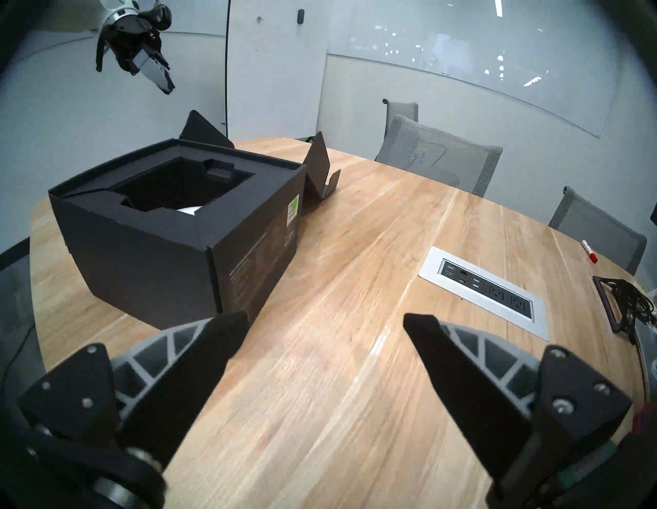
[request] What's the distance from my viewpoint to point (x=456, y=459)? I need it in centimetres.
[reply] Approx. 20.3 cm
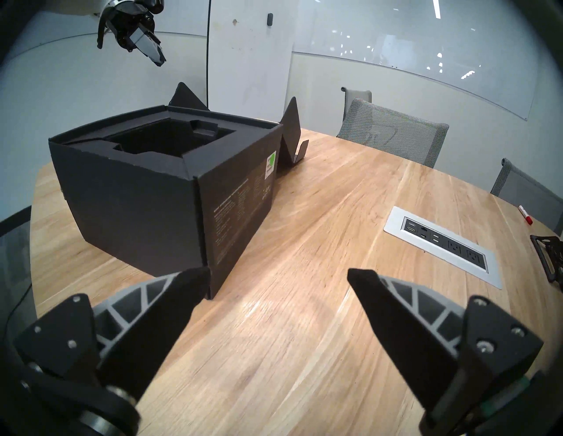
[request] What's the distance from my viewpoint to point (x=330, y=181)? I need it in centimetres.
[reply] Approx. 53.8 cm
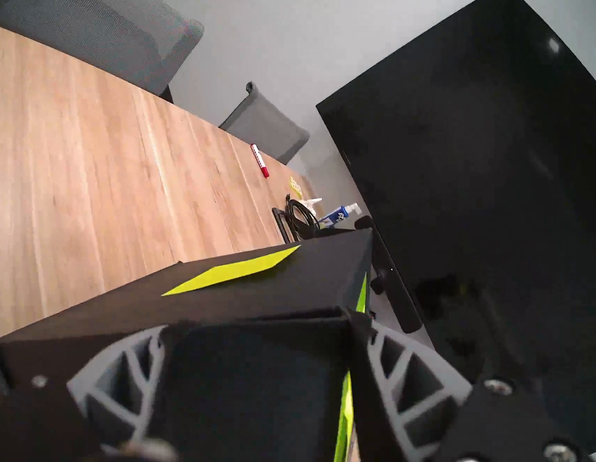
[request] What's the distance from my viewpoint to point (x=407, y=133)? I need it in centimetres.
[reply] Approx. 131.7 cm
